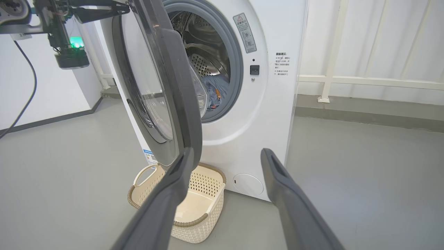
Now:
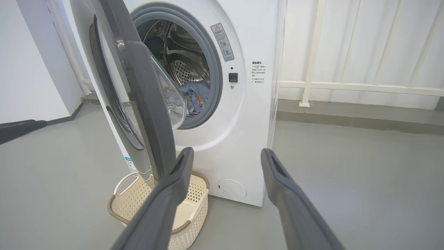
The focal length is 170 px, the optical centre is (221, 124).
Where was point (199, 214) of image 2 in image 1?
[215, 208]
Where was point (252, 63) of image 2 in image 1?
[276, 54]
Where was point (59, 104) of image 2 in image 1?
[79, 98]
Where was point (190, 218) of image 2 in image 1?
[208, 212]
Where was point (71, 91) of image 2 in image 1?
[92, 86]
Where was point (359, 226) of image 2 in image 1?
[381, 227]
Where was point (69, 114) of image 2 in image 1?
[89, 107]
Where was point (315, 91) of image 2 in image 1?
[336, 86]
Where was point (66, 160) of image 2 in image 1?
[87, 151]
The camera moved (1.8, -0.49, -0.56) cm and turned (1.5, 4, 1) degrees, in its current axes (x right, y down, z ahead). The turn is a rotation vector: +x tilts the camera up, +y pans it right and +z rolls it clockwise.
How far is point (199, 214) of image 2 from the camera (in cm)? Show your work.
Match in image 1: (215, 208)
Lens distortion: small
With the camera's turn undone = (215, 208) rotated by (-1.5, -4, -1) degrees = (204, 214)
Disparity in x = 204 - 199 = 5 px, too small to triangulate
Estimated depth ≈ 45.1 cm
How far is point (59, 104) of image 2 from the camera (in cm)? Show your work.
Match in image 1: (79, 98)
Lens distortion: too large to triangulate
Estimated depth ≈ 122.3 cm
